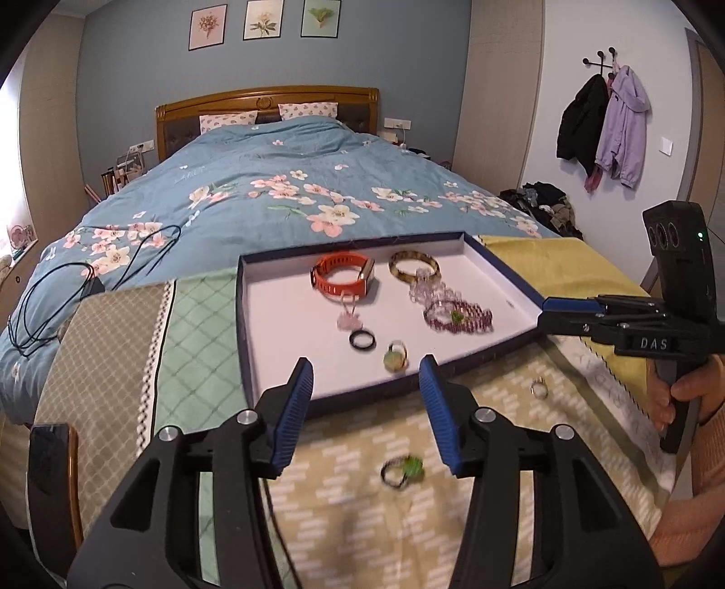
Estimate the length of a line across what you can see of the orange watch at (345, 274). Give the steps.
Actual size ≈ 6.4 cm
Opposite edges: (310, 273), (373, 275)
Size in pixels = √((373 − 310)² + (275 − 273)²) = 63 px
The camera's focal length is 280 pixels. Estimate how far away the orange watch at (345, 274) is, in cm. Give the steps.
Distance = focal length × actual size ÷ size in pixels = 280 × 6.4 ÷ 63 = 28.4 cm
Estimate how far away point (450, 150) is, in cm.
245.8
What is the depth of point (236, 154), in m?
1.072
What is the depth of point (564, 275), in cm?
37.3
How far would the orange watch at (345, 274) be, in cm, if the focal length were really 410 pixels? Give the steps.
Distance = focal length × actual size ÷ size in pixels = 410 × 6.4 ÷ 63 = 41.7 cm
